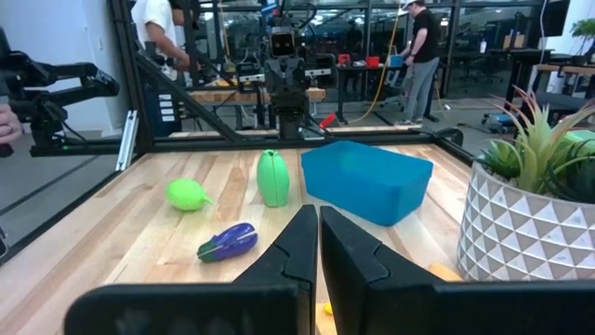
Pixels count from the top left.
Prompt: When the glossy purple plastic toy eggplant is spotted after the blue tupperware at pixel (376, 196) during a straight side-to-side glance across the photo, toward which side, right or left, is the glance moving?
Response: Left.

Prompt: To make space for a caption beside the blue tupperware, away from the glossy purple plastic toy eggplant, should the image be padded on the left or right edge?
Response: Right.

